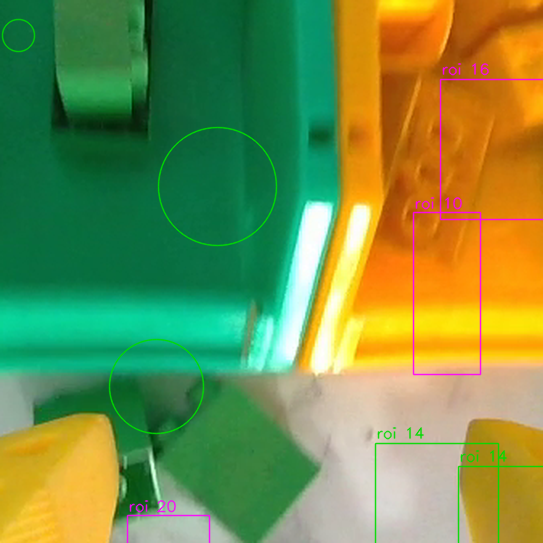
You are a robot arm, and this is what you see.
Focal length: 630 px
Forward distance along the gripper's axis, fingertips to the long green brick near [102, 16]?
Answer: ~4.2 inches.
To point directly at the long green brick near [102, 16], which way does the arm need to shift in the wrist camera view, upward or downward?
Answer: Up.
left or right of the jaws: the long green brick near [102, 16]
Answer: Left.
